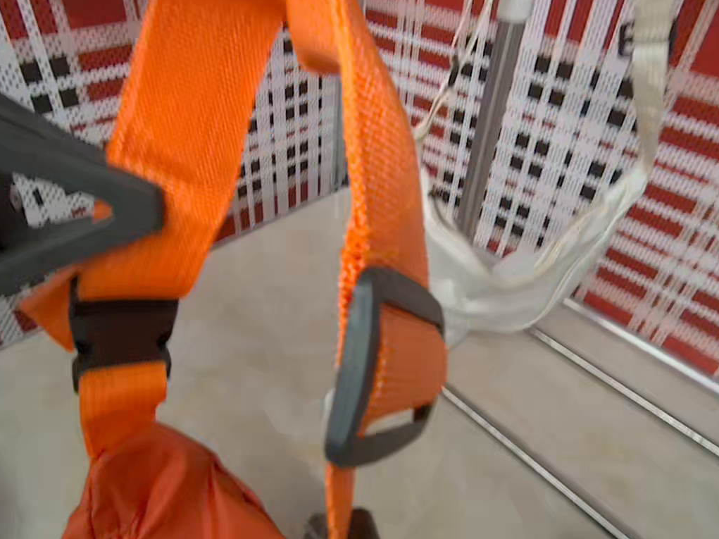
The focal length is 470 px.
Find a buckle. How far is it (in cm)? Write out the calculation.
Pixel: (122, 331)
Opposite edges: (71, 334), (166, 345)
Apparent span = √((166 - 71)² + (345 - 334)²) = 96 px
True span ≈ 3.7 cm
Distance = focal length · true span / apparent span = 470 · 3.7 / 96 = 18.1 cm
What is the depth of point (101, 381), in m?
0.197
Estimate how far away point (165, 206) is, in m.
0.168
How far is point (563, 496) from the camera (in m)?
0.480
